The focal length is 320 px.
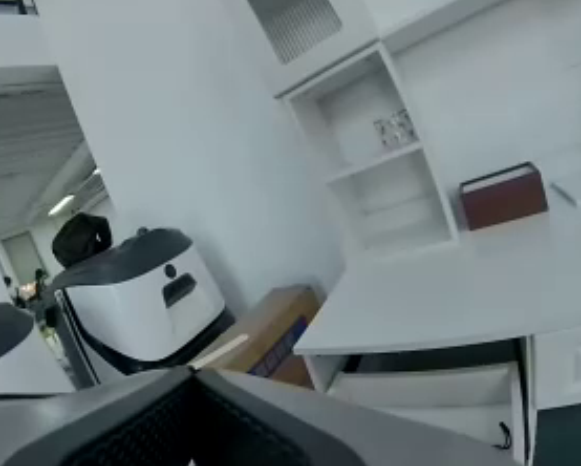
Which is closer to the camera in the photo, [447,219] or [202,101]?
[447,219]

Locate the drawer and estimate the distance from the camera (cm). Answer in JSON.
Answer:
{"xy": [443, 385], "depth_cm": 55.2}

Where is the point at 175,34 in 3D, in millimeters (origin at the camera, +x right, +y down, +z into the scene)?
(-437, -823, 1103)

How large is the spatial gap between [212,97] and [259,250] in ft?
2.08

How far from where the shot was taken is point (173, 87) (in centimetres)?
119.6

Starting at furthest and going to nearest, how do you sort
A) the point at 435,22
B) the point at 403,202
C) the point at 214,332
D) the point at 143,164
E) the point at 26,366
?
the point at 143,164 > the point at 214,332 > the point at 403,202 > the point at 435,22 > the point at 26,366

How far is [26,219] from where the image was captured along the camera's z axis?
11.540ft

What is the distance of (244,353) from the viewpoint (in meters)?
0.81

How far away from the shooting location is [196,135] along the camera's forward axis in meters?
1.23

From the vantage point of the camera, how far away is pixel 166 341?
3.124 ft

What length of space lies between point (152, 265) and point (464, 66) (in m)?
1.12

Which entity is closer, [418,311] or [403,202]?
[418,311]

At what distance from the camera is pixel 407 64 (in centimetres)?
85.5

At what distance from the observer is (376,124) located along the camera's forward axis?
0.77m

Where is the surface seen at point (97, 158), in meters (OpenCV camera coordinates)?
(-1.112, -0.442, 1.587)

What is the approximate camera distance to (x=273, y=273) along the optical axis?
4.188 feet

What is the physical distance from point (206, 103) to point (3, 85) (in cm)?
151.6

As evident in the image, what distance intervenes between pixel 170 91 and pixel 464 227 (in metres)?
1.19
